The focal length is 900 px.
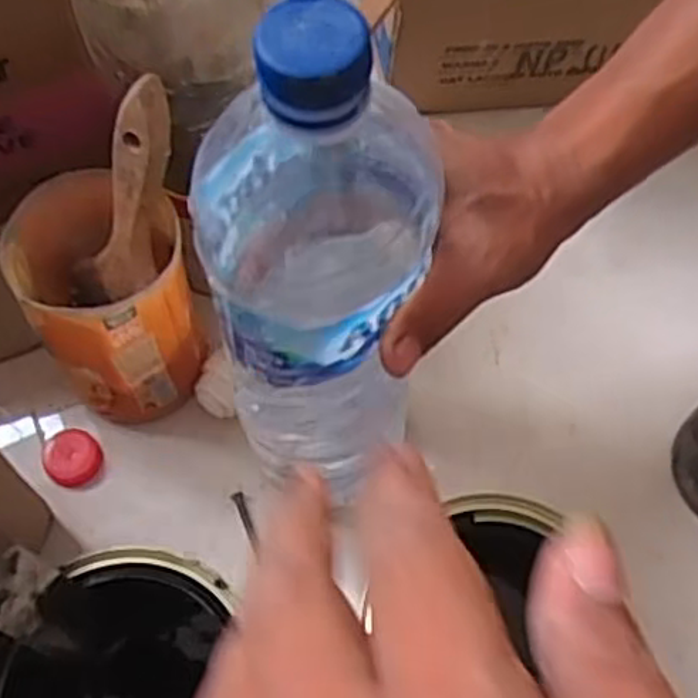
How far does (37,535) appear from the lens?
0.488 m

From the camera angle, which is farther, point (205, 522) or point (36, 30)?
point (205, 522)

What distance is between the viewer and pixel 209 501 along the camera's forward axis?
0.503 meters

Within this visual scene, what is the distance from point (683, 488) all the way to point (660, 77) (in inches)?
9.72

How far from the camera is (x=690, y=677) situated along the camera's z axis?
0.466m

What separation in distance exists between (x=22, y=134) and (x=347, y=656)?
425mm

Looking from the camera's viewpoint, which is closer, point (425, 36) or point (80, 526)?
point (80, 526)

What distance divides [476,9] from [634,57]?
18.9cm

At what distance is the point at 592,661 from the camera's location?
0.542 ft

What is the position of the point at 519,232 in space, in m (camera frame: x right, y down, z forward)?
(0.068, -0.047, 0.357)

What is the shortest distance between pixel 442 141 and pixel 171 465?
0.255 meters

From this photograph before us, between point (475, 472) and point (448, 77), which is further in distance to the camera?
point (448, 77)

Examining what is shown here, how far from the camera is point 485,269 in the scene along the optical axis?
351 mm

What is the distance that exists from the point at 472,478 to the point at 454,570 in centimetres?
35.6

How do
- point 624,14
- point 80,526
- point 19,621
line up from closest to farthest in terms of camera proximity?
point 19,621 → point 80,526 → point 624,14

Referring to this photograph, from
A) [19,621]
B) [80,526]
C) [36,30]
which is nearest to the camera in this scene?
[19,621]

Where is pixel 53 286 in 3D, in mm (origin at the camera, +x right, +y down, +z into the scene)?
(-155, -33, 477)

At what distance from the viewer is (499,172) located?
0.356 metres

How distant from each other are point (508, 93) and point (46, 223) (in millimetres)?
326

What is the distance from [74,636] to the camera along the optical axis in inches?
14.36

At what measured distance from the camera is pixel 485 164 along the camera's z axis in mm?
355

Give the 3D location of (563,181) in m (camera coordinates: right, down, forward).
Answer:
(0.088, -0.069, 0.365)

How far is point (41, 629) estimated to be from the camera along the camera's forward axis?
1.157 feet
